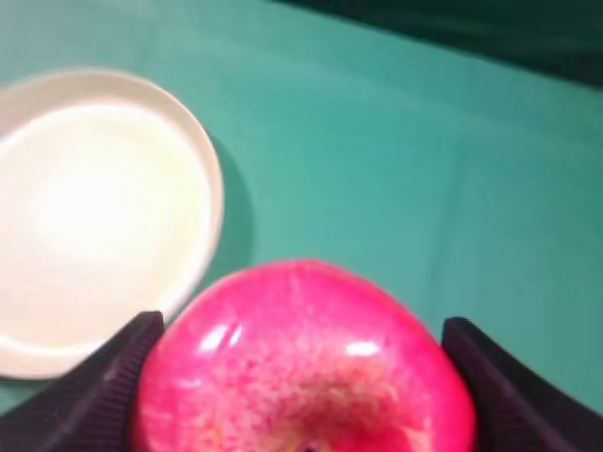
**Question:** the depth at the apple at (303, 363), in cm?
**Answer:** Looks like 8.2 cm.

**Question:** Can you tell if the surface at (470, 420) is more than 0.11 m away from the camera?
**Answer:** Nope

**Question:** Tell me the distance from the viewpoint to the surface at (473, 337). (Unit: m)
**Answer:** About 0.103 m from the camera.

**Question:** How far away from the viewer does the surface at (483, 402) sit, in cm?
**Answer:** The surface at (483, 402) sits about 9.2 cm away.

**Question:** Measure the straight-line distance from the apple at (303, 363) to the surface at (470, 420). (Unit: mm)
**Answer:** Roughly 33 mm.

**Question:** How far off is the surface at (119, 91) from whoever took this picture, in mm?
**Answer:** The camera is 224 mm from the surface at (119, 91).

